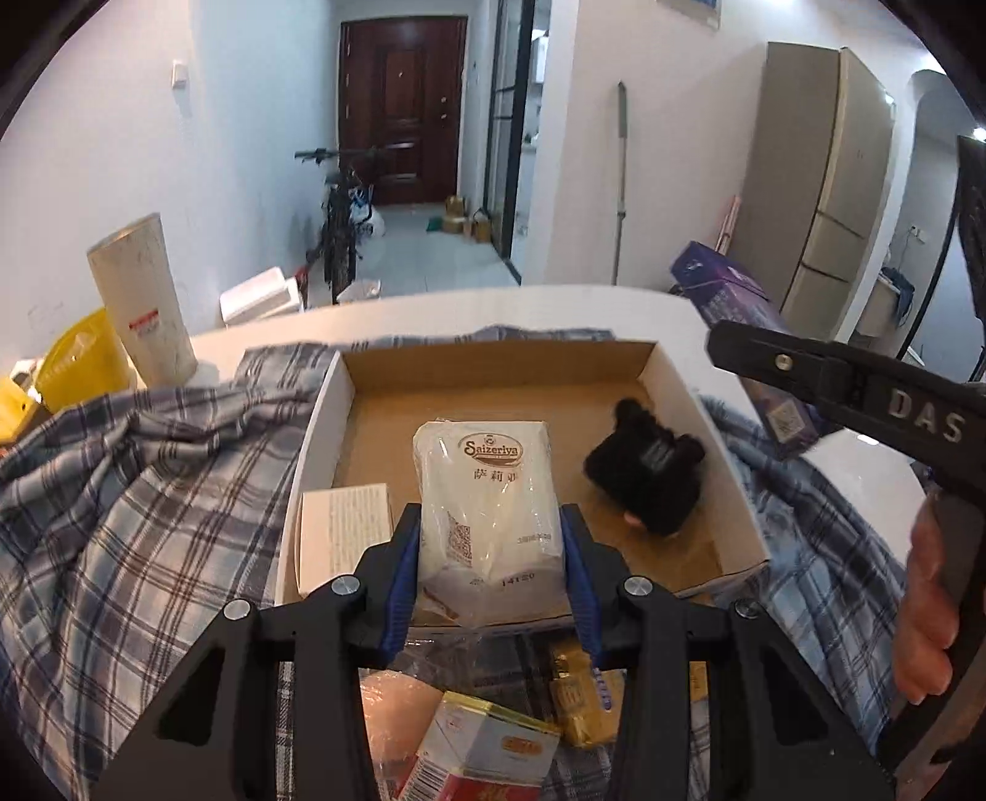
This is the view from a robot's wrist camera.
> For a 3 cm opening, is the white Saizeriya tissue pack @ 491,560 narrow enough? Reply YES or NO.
NO
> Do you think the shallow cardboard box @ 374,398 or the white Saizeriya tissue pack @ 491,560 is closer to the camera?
the white Saizeriya tissue pack
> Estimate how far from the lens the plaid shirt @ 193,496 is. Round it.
approximately 20 cm
